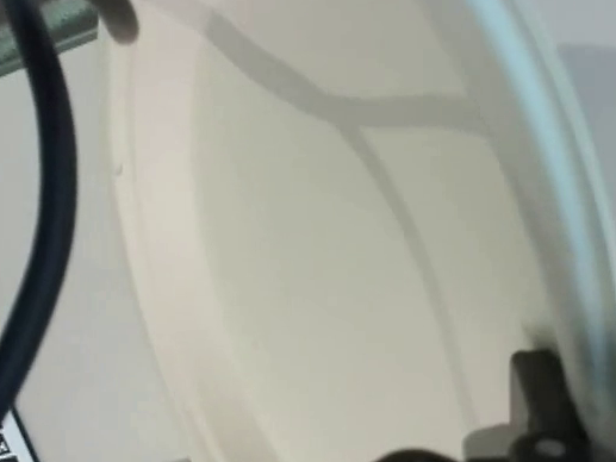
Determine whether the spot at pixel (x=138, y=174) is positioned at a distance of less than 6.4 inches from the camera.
No.
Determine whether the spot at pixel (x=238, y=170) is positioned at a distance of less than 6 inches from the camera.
No.
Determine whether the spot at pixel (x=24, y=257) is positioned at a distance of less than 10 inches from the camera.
No.
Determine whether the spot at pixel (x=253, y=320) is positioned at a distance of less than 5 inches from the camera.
No.
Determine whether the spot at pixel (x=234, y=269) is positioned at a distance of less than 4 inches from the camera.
No.
